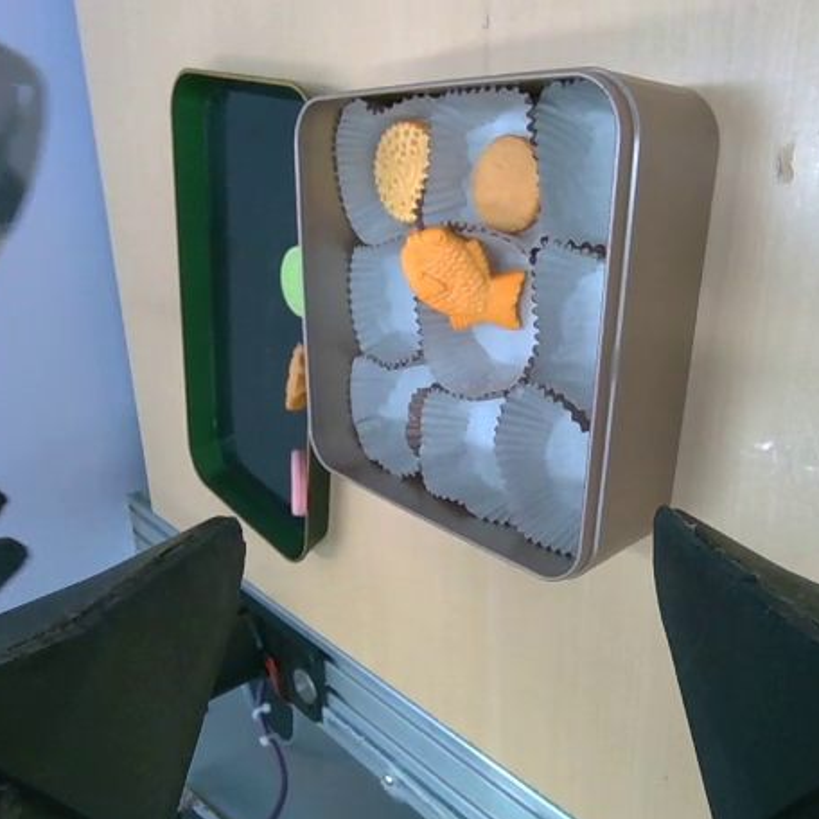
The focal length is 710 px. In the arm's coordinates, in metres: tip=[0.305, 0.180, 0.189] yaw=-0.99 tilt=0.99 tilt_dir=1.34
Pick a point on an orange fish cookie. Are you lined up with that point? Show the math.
Orange fish cookie: at (444, 264)
Spot straight below the gripper: (780, 418)
Offset right in the image: about -0.130 m
Offset up in the image: about 0.057 m
Image right, in the arm's axes = (cos(yaw), sin(yaw)) = (cos(-0.99), sin(-0.99)) = (0.549, -0.836)
Image up, in the arm's axes = (-sin(yaw), cos(yaw)) = (0.836, 0.549)
Move = offset right * image right + offset up * image up = -0.130 * (0.549, -0.836) + 0.057 * (0.836, 0.549) = (-0.024, 0.140) m
Target = tip + move = (0.305, 0.180) + (-0.024, 0.140) = (0.281, 0.320) m
Distance to move = sqrt((-0.024)^2 + 0.140^2) = 0.142 m
Lined up (within 0.02 m)? 0.142 >= 0.02, so no
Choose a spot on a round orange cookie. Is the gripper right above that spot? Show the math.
Round orange cookie: at (505, 184)
Spot straight below the gripper: (780, 418)
Offset right in the image: about -0.113 m
Offset up in the image: about 0.090 m
Image right, in the arm's axes = (cos(yaw), sin(yaw)) = (cos(-0.99), sin(-0.99)) = (0.549, -0.836)
Image up, in the arm's axes = (-sin(yaw), cos(yaw)) = (0.836, 0.549)
Move = offset right * image right + offset up * image up = -0.113 * (0.549, -0.836) + 0.090 * (0.836, 0.549) = (0.013, 0.144) m
Target = tip + move = (0.305, 0.180) + (0.013, 0.144) = (0.318, 0.324) m
Distance to move = sqrt(0.013^2 + 0.144^2) = 0.145 m
Lined up (within 0.02 m)? 0.145 >= 0.02, so no
